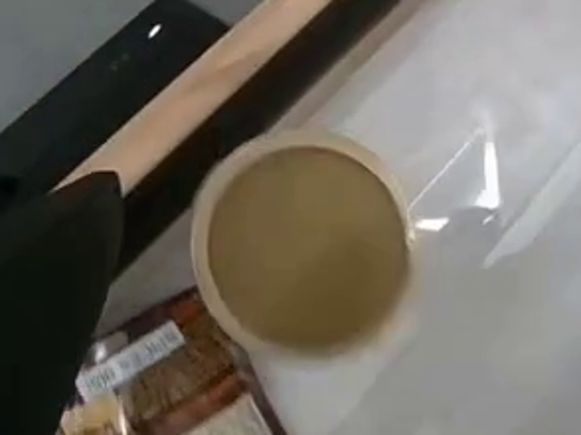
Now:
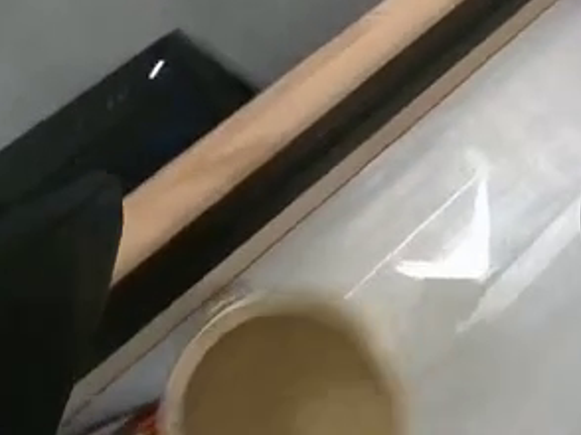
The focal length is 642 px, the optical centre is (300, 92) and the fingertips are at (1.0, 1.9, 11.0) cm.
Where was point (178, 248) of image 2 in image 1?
[185, 154]
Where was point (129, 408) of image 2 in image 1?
[160, 301]
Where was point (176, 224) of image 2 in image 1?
[182, 133]
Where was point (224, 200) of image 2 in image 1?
[222, 108]
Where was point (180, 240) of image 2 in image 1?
[185, 148]
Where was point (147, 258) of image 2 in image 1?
[158, 166]
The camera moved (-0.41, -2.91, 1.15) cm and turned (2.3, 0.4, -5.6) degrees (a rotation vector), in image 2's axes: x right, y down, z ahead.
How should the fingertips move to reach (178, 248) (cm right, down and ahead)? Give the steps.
In image 1: (185, 154)
Lens distortion: small
Corrected for the turn = (185, 154) rotated by (-2.3, -0.4, 5.6) degrees = (173, 168)
Parallax in y = 168 − 248 = -80 px
Pixels from centre = 168 − 92 = 76 px
Depth = (focal length × move down − pixels from centre × move ahead) ÷ parallax = (642 × (-2.91) − 76 × 1.15) ÷ (-80) = (-1868.22 − 87.4) ÷ (-80) = -1955.62 ÷ (-80) = 24.4 cm
Right of the camera = (x − centre x) × depth ÷ focal length = (178 − 300) × 24.4 ÷ 642 = -4.6 cm
Down from the camera = (y − centre y) × depth ÷ focal length = (248 − 92) × 24.4 ÷ 642 = 5.9 cm
From the fingertips = (right, down, depth) − fingertips = (-4.6, 5.9, 24.4) − (1.0, 1.9, 11.0) = (-5.6, 4.0, 13.4) cm
Between the fingers? no
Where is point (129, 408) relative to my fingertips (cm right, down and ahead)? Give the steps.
In image 1: (160, 301)
Lens distortion: small
Corrected for the turn = (160, 301) rotated by (-2.3, -0.4, 5.6) degrees = (132, 315)
Parallax in y = 315 − 408 = -93 px
Pixels from centre = 315 − 92 = 223 px
Depth = (focal length × move down − pixels from centre × move ahead) ÷ parallax = (642 × (-2.91) − 223 × 1.15) ÷ (-93) = (-1868.22 − 256.45) ÷ (-93) = -2124.67 ÷ (-93) = 22.8 cm
Right of the camera ≈ -6.2 cm
Down from the camera ≈ 11.4 cm
From the fingertips = (right, down, depth) − fingertips = (-6.2, 11.4, 22.8) − (1.0, 1.9, 11.0) = (-7.2, 9.5, 11.8) cm
Between the fingers? no
